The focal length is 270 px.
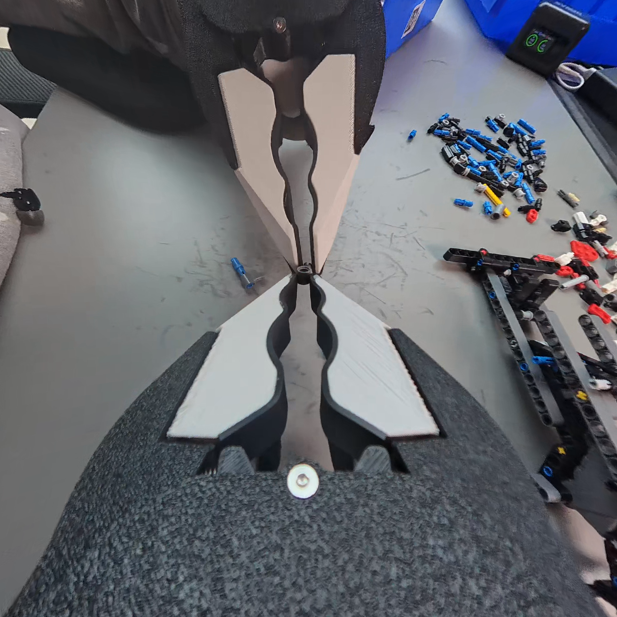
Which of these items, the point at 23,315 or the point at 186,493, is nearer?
the point at 186,493

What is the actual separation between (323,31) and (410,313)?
16.3 cm

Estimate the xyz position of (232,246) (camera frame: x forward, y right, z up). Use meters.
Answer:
(0.193, -0.054, 0.044)

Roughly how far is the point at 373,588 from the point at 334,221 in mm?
139

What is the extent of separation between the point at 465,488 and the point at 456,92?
447 mm

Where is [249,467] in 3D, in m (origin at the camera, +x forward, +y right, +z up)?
(0.058, -0.012, -0.033)

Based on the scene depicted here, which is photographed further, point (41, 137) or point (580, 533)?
point (41, 137)

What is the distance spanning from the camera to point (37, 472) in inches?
4.94

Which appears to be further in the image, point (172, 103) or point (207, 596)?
point (172, 103)

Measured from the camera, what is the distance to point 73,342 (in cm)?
14.9

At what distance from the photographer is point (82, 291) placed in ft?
0.529

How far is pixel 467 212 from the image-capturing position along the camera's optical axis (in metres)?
0.254

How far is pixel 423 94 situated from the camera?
0.325 m

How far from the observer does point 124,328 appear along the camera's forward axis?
157mm

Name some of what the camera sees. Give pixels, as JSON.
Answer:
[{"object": "grey connector", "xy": [304, 271]}]

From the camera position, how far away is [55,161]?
0.633 feet

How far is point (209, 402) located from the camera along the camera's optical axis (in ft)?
0.233

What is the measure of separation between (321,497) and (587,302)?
0.984ft
